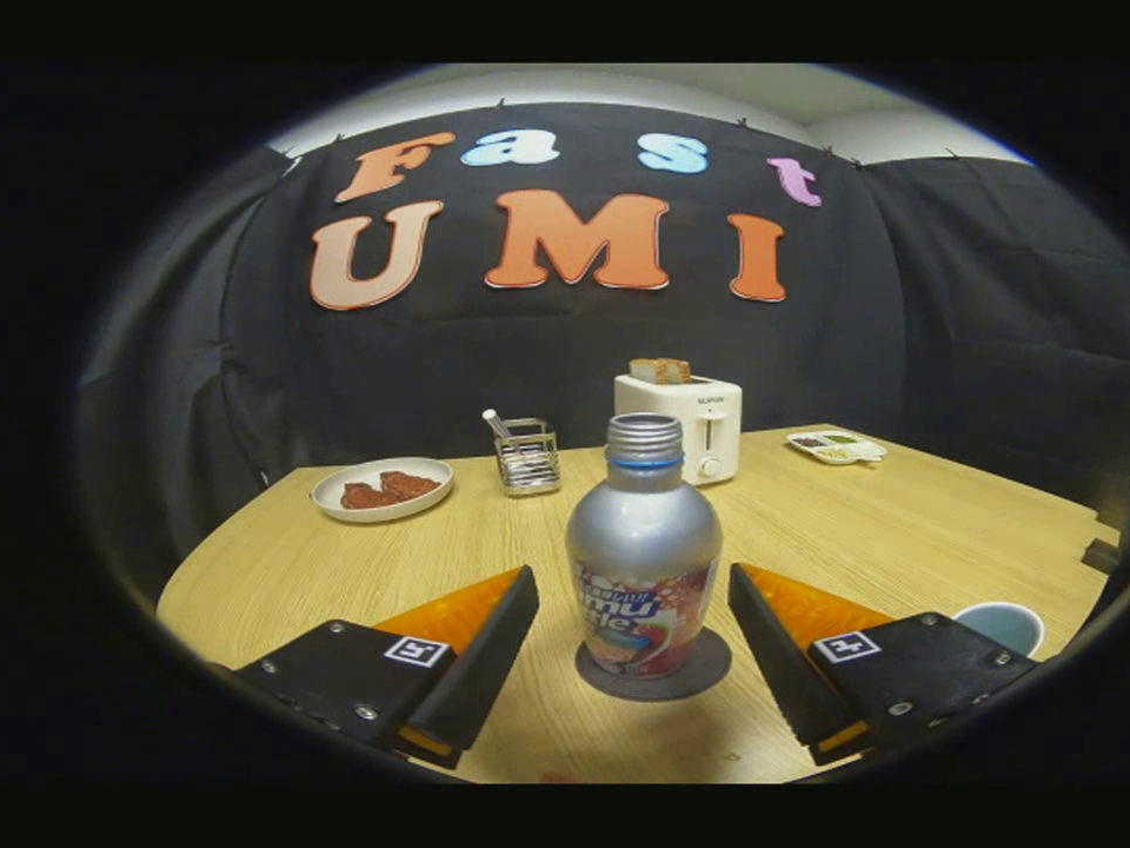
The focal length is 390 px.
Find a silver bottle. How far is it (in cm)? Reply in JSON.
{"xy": [644, 542], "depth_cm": 13.8}
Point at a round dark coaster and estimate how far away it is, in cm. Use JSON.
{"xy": [708, 671], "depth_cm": 17.6}
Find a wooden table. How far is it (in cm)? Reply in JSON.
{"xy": [893, 530], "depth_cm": 31.2}
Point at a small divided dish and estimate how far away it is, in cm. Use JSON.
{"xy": [837, 446], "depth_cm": 56.7}
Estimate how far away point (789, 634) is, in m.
0.089
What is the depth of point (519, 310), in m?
0.596
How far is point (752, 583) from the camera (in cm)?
12.5
